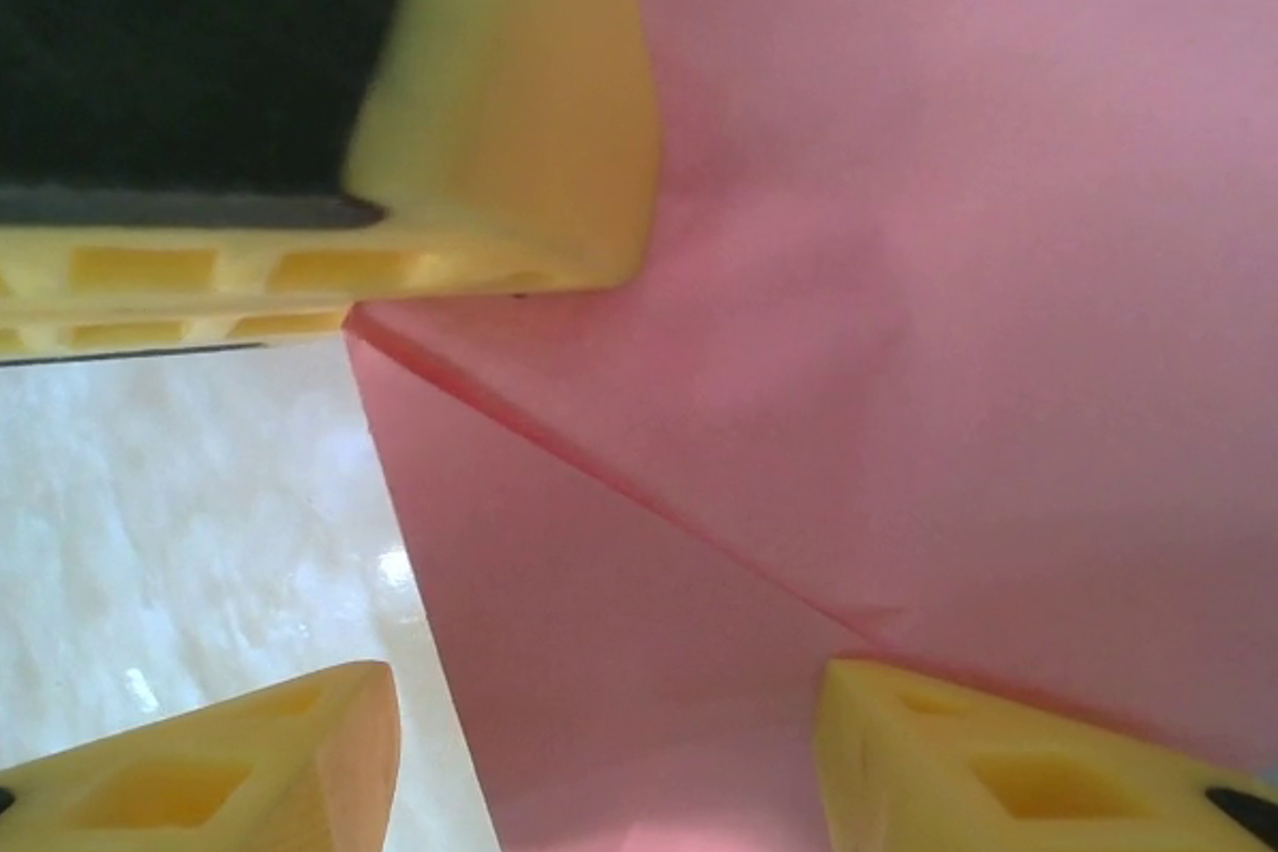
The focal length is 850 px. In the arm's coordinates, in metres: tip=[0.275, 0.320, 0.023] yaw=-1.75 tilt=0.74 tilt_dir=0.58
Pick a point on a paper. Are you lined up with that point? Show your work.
Paper: at (949, 287)
Where the gripper would land, going straight down: (667, 674)
Offset right in the picture ≈ 0.035 m
Offset up in the picture ≈ 0.044 m
Picture right, in the arm's axes = (cos(yaw), sin(yaw)) = (cos(-1.75), sin(-1.75)) = (-0.178, -0.984)
Picture up, in the arm's axes = (-sin(yaw), cos(yaw)) = (0.984, -0.178)
Move = offset right × picture right + offset up × picture up = 0.035 × (-0.178, -0.984) + 0.044 × (0.984, -0.178) = (0.037, -0.042) m
Target = tip + move = (0.275, 0.320) + (0.037, -0.042) = (0.312, 0.278) m
Length of the move = √(0.037² + (-0.042)²) = 0.056 m
Lined up (within 0.02 m)? 0.056 ≥ 0.02, so no
